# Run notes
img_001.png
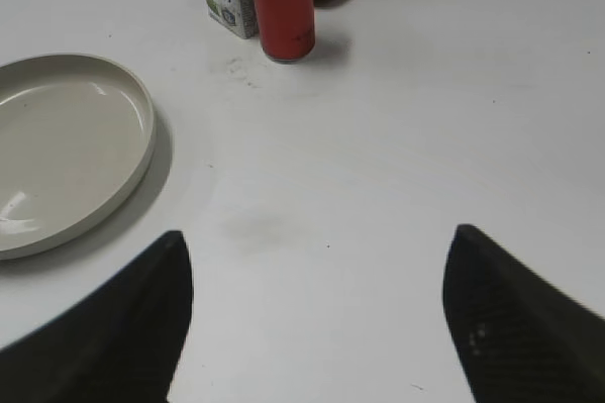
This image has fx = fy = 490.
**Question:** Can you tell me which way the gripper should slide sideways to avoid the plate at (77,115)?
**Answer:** right

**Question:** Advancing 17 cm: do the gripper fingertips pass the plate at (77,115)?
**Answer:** no

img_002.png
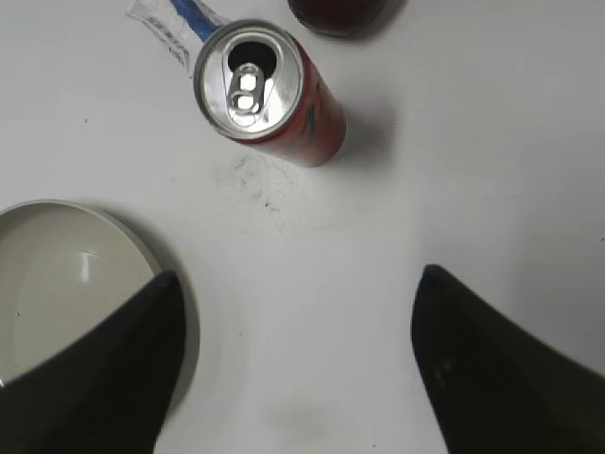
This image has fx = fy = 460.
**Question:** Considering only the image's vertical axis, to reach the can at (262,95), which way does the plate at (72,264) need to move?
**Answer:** up

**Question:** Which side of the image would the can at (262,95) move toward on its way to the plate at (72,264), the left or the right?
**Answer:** left

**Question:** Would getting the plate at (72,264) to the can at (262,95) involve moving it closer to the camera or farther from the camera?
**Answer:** closer

